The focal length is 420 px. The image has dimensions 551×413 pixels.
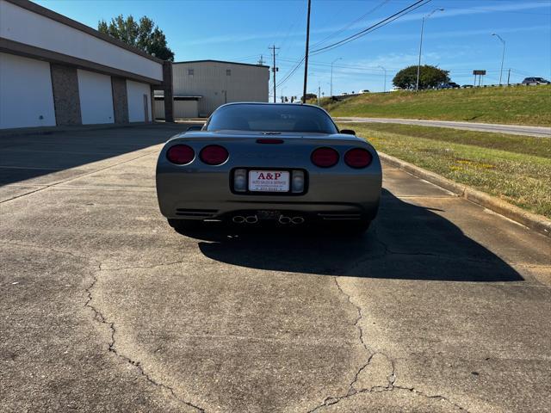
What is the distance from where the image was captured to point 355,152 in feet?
11.5

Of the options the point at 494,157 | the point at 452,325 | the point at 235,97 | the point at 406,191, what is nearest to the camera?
the point at 452,325

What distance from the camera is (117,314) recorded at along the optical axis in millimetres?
2570

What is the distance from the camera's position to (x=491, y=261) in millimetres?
3707

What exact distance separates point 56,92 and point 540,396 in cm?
2353

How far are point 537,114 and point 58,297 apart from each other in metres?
44.1

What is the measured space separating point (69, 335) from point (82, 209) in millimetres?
3045

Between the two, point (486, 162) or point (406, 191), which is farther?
point (486, 162)

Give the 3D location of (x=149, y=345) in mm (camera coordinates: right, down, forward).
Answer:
(-681, 751, 2246)

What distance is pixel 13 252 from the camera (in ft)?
11.7

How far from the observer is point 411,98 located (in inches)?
2751

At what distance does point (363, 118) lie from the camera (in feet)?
184

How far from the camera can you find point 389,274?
333 cm

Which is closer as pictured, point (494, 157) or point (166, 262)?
point (166, 262)

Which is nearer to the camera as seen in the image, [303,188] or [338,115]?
[303,188]

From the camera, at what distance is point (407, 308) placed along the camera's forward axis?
9.06 feet

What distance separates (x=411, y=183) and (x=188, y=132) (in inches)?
199

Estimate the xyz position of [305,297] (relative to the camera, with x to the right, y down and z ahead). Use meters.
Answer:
(0.21, 0.63, 2.89)

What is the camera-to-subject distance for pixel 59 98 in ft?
69.7

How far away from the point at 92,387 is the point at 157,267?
4.92ft

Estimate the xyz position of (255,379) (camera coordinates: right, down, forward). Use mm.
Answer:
(-97, 829, 1986)

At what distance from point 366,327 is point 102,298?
173cm

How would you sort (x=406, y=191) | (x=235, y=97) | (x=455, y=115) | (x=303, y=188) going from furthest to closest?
1. (x=235, y=97)
2. (x=455, y=115)
3. (x=406, y=191)
4. (x=303, y=188)
